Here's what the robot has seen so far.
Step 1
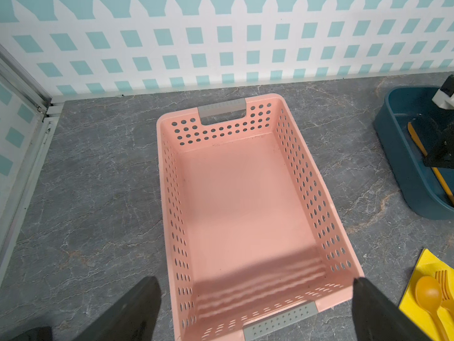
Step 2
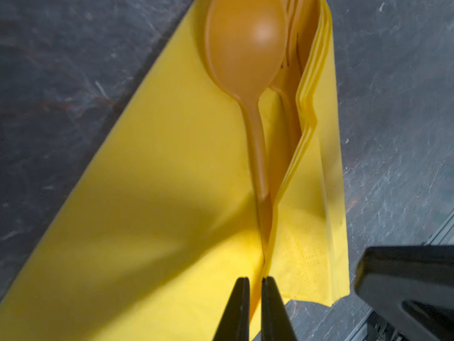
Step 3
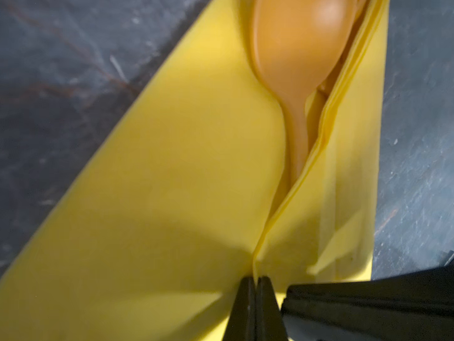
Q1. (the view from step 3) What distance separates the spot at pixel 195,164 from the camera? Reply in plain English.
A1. The depth is 70 mm.

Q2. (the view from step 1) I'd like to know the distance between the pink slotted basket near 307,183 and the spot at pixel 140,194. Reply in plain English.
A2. Around 280 mm.

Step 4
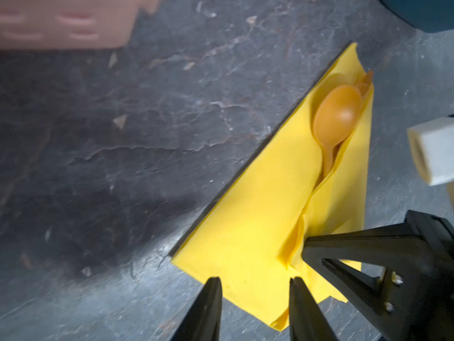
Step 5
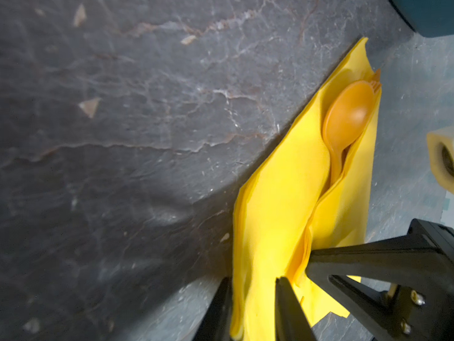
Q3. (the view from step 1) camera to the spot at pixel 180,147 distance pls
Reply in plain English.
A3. Roughly 397 mm.

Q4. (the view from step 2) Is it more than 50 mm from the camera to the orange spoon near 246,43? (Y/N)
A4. Y

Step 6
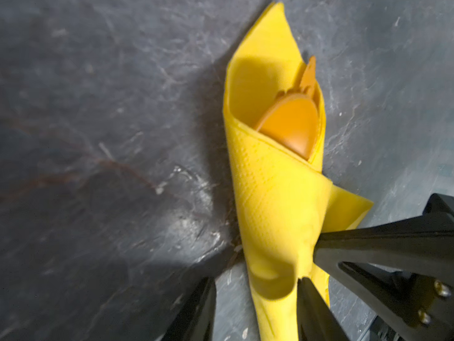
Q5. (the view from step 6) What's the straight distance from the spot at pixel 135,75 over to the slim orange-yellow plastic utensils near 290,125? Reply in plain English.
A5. About 55 mm apart.

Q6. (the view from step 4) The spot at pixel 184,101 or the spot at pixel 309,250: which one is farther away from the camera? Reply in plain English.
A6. The spot at pixel 309,250 is the more distant one.

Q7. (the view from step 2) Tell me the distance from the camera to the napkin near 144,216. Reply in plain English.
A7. About 95 mm.

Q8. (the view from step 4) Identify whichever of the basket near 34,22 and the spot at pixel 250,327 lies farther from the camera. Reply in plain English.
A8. The spot at pixel 250,327 sits farther back.

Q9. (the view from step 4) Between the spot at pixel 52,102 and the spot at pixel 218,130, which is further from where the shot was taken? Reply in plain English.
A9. The spot at pixel 218,130 is farther.

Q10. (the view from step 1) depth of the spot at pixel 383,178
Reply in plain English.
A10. It's roughly 358 mm from the lens.

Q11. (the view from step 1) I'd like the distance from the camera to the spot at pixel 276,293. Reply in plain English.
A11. The spot at pixel 276,293 sits about 291 mm away.

